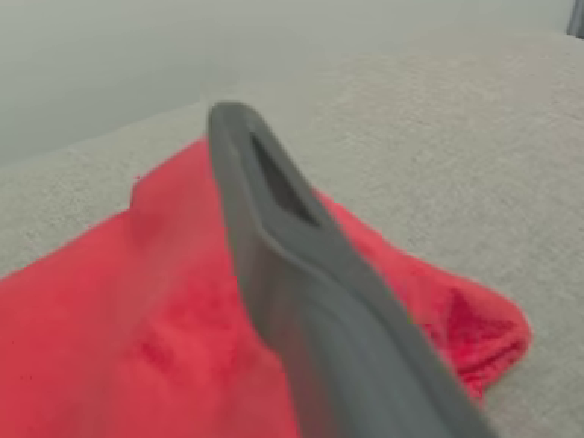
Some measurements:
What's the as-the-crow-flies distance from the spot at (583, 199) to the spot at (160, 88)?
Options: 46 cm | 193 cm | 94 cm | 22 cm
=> 46 cm
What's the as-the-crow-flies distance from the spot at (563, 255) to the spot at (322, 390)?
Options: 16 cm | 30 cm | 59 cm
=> 30 cm
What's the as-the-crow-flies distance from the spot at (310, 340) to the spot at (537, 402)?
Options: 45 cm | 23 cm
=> 23 cm
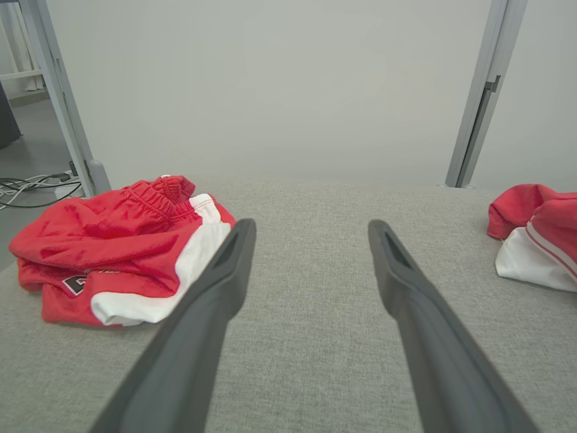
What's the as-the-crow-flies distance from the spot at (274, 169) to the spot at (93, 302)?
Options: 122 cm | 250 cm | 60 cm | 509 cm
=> 60 cm
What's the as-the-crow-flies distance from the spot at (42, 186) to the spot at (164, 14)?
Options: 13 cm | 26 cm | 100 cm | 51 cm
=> 100 cm
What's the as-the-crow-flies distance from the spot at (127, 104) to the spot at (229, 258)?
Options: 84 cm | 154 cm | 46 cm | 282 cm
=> 84 cm
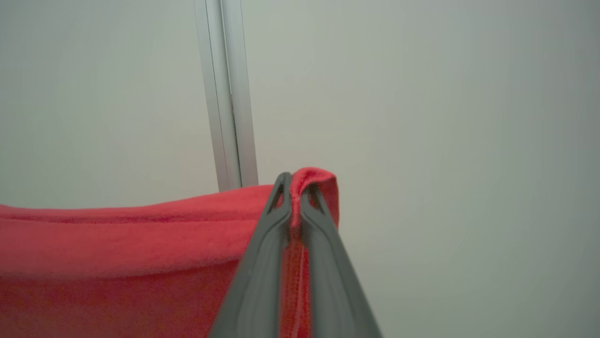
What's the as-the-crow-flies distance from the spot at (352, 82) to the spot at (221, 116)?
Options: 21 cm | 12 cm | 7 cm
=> 21 cm
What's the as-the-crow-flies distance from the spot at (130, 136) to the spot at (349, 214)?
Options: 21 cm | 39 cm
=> 39 cm
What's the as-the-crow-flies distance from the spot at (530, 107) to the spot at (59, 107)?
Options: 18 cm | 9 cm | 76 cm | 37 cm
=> 76 cm
